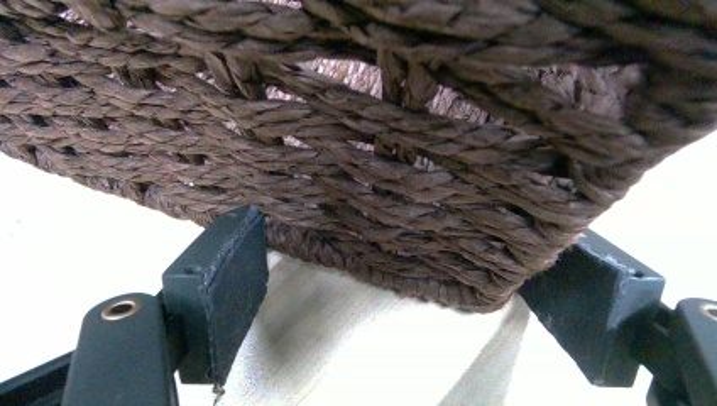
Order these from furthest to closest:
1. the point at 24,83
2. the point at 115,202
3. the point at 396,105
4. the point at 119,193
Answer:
the point at 115,202, the point at 119,193, the point at 24,83, the point at 396,105

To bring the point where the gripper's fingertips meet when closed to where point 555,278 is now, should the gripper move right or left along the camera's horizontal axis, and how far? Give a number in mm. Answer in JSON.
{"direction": "right", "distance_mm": 31}

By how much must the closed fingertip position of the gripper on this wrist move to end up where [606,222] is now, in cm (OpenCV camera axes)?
(6.8, -0.1, 0.1)

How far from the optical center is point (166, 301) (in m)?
0.06

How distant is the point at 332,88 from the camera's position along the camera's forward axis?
55 mm

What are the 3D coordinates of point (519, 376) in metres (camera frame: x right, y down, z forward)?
(0.041, 0.044, 0.094)

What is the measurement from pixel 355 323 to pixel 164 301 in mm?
53

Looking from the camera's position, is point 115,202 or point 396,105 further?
point 115,202

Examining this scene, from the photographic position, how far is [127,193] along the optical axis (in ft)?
0.31

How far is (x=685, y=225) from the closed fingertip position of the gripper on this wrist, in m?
0.09

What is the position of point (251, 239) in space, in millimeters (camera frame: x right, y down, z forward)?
(-22, 7, 76)

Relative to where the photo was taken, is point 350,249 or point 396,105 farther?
point 350,249

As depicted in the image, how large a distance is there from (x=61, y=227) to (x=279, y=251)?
7.2 cm

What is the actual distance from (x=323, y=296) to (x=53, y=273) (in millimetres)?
80

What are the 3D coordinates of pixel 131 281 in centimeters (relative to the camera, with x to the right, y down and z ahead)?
(-6.3, 2.2, 10.1)

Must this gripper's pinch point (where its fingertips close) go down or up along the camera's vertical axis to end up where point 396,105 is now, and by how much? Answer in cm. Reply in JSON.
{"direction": "up", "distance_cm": 2.1}

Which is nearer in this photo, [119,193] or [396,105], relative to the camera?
[396,105]

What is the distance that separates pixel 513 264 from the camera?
0.07 metres

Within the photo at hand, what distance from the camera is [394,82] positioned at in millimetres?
49

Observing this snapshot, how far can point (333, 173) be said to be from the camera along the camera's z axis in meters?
0.07

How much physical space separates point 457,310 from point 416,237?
40 mm

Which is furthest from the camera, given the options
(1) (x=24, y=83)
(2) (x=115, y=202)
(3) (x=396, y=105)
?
(2) (x=115, y=202)

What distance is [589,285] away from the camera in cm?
6.6

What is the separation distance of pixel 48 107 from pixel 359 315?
0.288 feet

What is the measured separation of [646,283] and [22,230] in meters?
0.16

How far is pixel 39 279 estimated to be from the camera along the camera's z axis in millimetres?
105

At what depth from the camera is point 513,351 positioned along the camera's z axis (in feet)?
0.32
